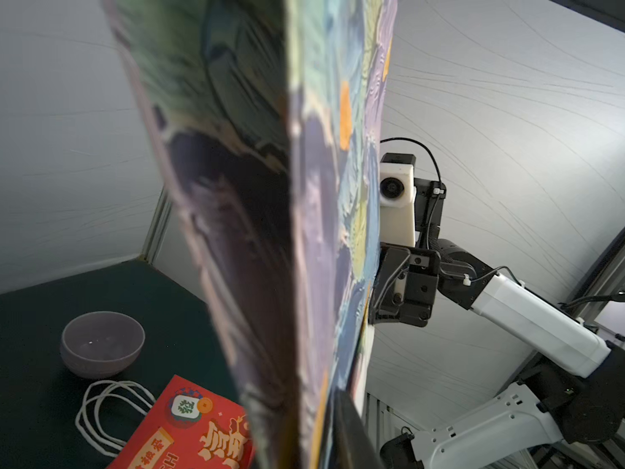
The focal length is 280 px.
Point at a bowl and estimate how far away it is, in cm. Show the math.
Location: (101, 336)
Edge pixels: (102, 311), (102, 378)
Apparent size = 378 − 311 = 67 px
Real size ≈ 11.4 cm
Depth = focal length × real size ÷ apparent size = 280 × 11.4 ÷ 67 = 47.6 cm
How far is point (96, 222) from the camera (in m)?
0.65
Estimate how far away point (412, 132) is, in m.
0.67
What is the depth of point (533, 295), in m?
0.36
